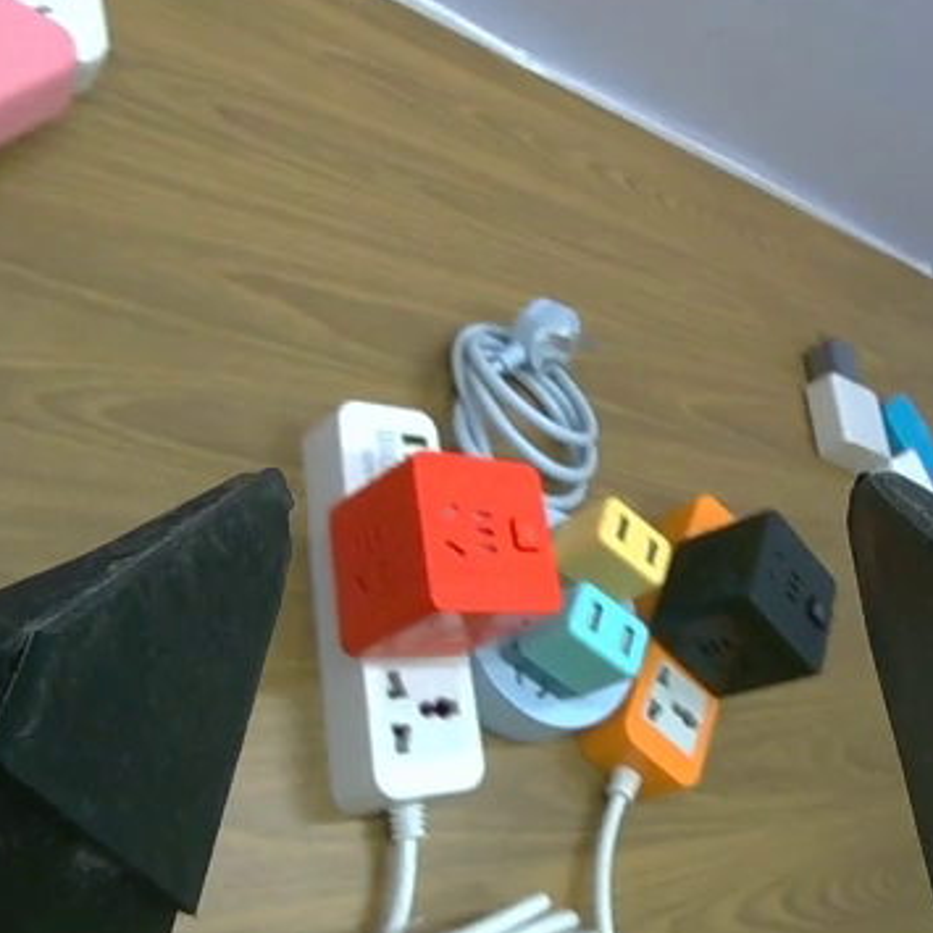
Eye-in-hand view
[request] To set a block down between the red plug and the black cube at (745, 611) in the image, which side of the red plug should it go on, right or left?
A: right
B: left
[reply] A
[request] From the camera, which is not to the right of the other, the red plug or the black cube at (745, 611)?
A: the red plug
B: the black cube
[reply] A
